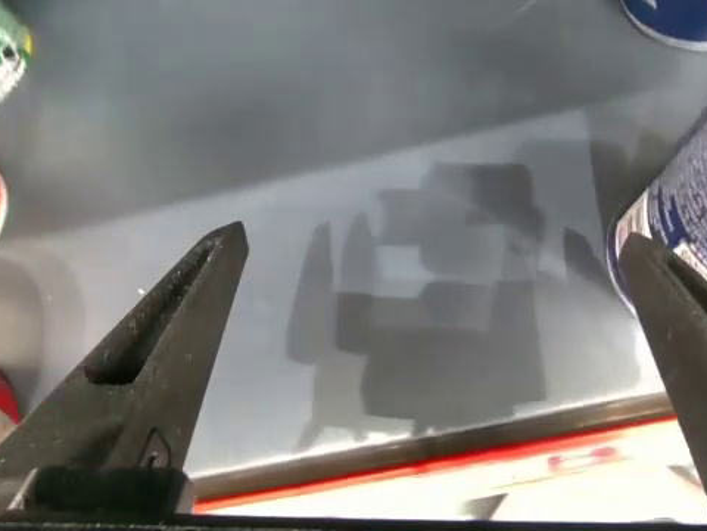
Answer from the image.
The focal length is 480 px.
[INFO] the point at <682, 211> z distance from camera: 11.7 centimetres
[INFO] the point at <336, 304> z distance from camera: 20.5 centimetres
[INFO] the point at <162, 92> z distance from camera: 25.6 centimetres
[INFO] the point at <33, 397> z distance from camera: 22.9 centimetres
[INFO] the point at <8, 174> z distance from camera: 26.7 centimetres
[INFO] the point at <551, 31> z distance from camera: 21.3 centimetres
